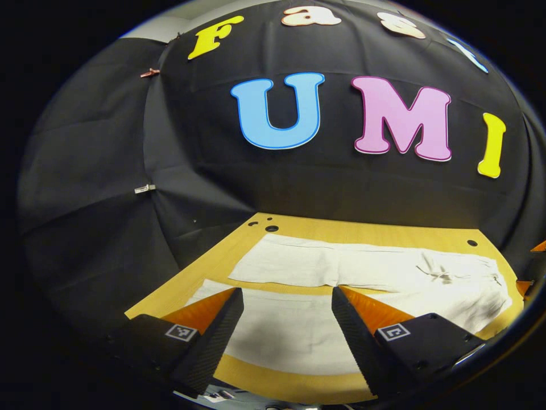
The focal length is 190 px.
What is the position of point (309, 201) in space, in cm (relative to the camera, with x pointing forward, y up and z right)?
(64.4, 1.3, 13.2)

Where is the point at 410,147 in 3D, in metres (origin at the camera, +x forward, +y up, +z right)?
(0.406, 0.203, 0.408)

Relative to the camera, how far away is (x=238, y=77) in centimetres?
46.9

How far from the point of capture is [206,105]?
0.564m

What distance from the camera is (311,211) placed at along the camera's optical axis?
0.665 metres

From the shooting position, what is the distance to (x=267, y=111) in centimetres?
50.5

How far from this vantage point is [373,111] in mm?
402

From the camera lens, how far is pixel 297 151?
55.3 centimetres

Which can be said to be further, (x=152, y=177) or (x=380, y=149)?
(x=152, y=177)

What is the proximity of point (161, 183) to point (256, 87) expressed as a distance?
0.599 m

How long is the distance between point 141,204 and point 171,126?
1.356 feet

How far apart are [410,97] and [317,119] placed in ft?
1.053

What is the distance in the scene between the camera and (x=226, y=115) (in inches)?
22.19

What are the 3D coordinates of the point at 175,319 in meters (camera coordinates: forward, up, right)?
(0.078, -0.078, -0.062)

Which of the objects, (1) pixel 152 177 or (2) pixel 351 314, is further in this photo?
(1) pixel 152 177

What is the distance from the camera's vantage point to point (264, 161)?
613 millimetres

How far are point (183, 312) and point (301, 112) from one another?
22.39 inches

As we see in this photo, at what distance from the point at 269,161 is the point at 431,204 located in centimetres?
59.7

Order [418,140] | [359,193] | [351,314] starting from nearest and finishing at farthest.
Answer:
[351,314] → [418,140] → [359,193]

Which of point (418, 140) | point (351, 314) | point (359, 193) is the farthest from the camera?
point (359, 193)

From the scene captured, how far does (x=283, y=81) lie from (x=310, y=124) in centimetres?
18.6

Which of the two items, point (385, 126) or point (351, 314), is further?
point (385, 126)

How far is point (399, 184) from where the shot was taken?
0.475 meters
